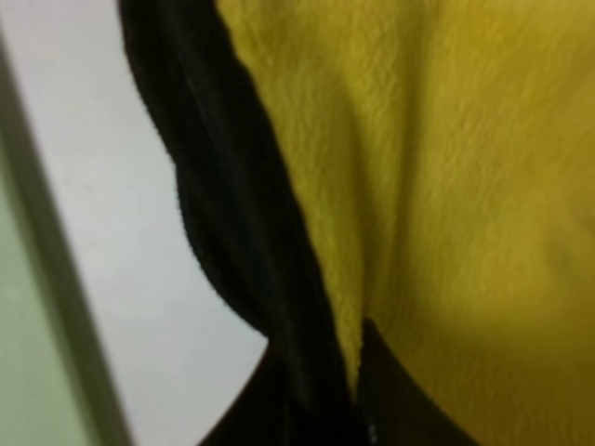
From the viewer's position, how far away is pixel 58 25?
0.197 meters

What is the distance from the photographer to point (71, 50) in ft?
0.645

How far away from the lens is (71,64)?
7.73 inches

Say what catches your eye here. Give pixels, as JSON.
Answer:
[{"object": "towel", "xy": [445, 185]}]

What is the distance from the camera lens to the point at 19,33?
0.199m

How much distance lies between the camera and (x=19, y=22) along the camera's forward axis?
0.654ft

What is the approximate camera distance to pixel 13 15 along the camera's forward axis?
0.200 metres

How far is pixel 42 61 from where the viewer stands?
0.645 ft
